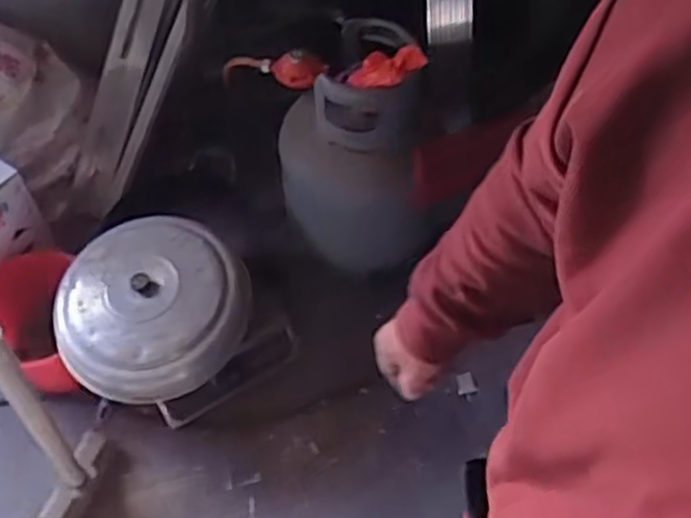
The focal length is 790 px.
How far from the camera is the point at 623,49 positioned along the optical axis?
287mm

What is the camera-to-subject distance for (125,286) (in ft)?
4.34

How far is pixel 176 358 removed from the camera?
126.5 cm

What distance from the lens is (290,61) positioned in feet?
4.61

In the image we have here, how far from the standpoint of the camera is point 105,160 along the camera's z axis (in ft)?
5.64

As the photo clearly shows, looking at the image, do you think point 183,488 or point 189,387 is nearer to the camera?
point 189,387

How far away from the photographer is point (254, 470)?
143.5cm

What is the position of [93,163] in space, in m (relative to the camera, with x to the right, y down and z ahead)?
(-0.556, -0.210, 1.715)

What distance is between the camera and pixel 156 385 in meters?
1.26

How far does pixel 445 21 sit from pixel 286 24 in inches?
15.29

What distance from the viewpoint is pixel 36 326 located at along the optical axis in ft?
5.02

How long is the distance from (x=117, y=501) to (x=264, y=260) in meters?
0.53

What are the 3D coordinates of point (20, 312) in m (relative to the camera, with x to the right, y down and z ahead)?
(-0.628, 0.103, 1.506)

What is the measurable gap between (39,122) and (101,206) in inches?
8.92

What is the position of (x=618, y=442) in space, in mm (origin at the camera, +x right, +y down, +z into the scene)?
(108, 73, 316)

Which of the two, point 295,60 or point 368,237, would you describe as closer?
point 295,60

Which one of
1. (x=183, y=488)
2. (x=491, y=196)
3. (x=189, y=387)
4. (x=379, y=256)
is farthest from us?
(x=379, y=256)

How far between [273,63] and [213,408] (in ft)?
2.12

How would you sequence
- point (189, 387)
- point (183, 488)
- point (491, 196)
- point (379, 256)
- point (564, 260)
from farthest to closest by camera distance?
point (379, 256) → point (183, 488) → point (189, 387) → point (491, 196) → point (564, 260)

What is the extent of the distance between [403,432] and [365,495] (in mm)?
147

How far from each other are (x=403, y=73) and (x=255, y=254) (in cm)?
51.6

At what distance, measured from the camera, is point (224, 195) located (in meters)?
1.55

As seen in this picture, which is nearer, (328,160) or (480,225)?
(480,225)
